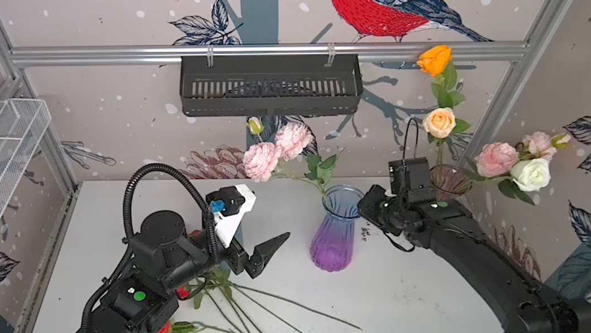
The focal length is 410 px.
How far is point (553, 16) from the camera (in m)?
0.883
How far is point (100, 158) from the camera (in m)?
1.240
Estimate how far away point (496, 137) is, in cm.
112.7
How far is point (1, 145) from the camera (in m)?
0.897
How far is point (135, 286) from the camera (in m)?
0.554
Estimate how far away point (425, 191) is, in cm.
68.9
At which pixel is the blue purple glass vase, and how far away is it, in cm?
(332, 246), 109.5 cm
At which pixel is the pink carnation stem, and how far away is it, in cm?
(498, 159), 82.9 cm
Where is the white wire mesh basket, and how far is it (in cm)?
(7, 135), 91.9 cm
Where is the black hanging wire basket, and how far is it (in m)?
(236, 89), 1.097 m
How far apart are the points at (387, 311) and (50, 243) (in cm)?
93.1
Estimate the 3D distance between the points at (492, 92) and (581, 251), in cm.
47.8
